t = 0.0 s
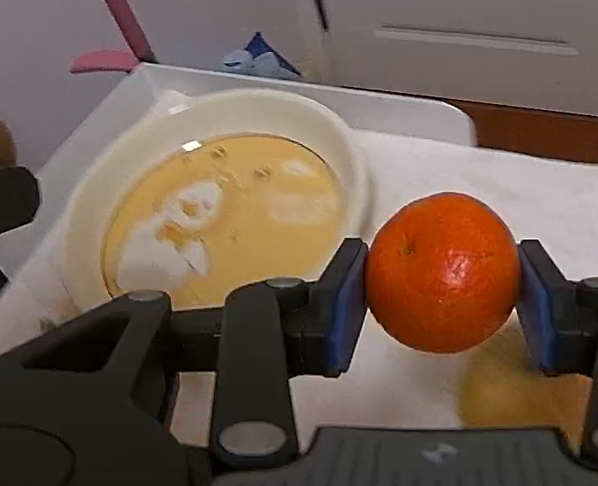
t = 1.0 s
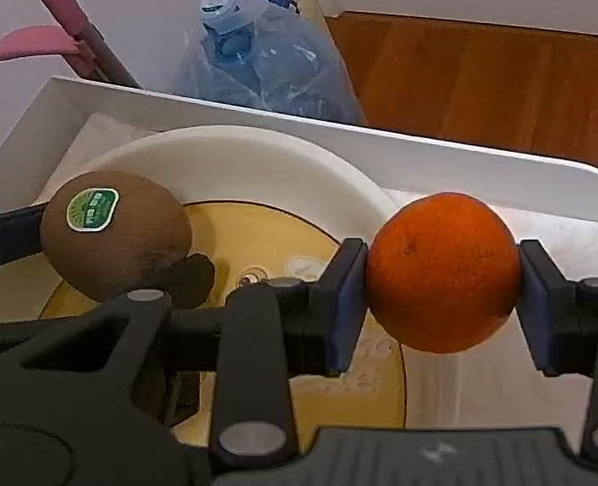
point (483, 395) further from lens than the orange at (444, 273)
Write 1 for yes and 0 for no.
1
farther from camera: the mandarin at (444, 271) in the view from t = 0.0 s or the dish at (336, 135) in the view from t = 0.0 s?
the dish
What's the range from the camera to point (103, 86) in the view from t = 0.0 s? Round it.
Its depth is about 103 centimetres.
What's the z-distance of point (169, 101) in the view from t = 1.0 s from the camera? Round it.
Depth: 26 centimetres.
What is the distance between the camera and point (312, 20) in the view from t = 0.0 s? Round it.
It's 148 centimetres away.
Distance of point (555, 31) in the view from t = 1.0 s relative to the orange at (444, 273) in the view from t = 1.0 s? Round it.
It comes to 126 centimetres.
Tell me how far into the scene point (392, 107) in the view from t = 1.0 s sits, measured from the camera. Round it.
It's about 124 centimetres away.
